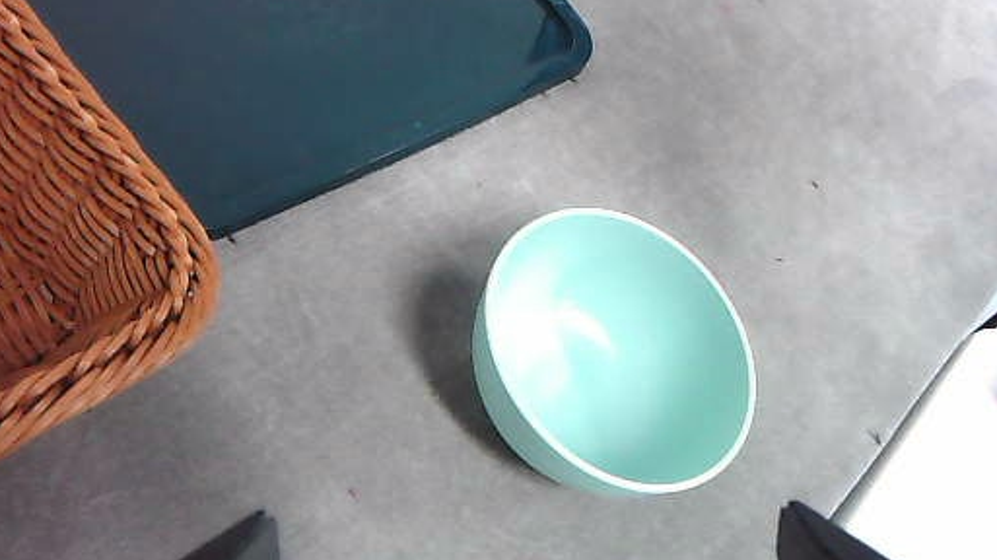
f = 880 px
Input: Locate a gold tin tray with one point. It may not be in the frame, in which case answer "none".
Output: none
